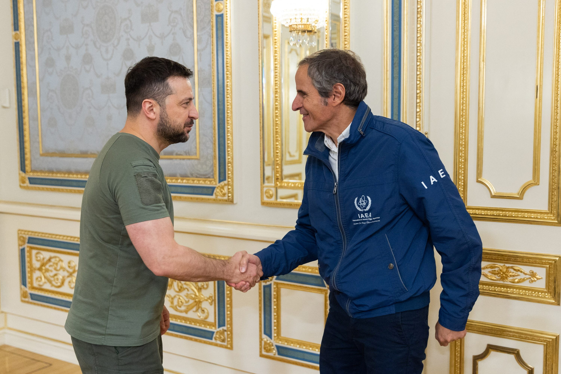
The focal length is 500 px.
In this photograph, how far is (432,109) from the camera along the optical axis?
225cm

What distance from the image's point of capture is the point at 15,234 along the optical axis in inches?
146

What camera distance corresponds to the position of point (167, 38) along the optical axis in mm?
2912

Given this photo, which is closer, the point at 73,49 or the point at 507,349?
the point at 507,349

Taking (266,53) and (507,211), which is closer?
(507,211)

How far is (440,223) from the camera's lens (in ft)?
5.01

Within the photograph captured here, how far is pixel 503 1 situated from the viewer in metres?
2.08

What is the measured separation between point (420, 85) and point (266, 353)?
1.62m

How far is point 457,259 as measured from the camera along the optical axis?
61.0 inches

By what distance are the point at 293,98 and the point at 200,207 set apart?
0.86 meters

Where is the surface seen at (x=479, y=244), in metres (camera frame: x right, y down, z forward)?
(0.61, 0.18, 1.54)

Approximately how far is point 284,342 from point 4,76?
110 inches

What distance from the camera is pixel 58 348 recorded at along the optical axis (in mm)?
3496

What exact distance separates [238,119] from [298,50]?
1.65 feet

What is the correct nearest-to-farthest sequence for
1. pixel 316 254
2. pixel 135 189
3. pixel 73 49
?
1. pixel 135 189
2. pixel 316 254
3. pixel 73 49

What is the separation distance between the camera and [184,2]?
283cm

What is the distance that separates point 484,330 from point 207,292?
59.2 inches

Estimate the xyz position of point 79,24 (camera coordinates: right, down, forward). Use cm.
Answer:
(-132, -106, 327)

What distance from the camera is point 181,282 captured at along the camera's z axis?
2988mm

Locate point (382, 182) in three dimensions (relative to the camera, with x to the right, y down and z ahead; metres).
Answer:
(0.33, -0.01, 1.61)

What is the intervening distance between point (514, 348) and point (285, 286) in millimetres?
1123

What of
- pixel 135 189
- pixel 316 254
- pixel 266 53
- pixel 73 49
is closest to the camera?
pixel 135 189

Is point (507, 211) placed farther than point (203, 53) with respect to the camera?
No
